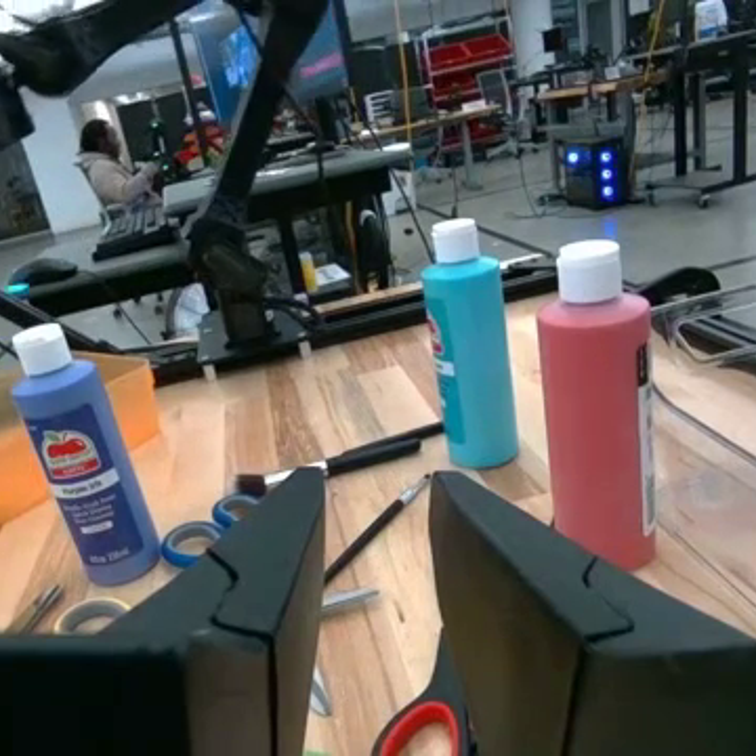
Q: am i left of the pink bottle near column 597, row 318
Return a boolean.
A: true
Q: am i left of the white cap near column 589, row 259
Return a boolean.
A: true
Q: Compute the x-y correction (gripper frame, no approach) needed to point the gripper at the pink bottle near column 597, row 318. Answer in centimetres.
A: right: 11.2 centimetres, then down: 2.2 centimetres
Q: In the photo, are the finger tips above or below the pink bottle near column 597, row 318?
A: below
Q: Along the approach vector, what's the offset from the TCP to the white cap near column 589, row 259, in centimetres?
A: 20.3 centimetres
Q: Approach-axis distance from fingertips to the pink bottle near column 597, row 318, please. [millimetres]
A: 193 millimetres
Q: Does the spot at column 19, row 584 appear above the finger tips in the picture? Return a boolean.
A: false
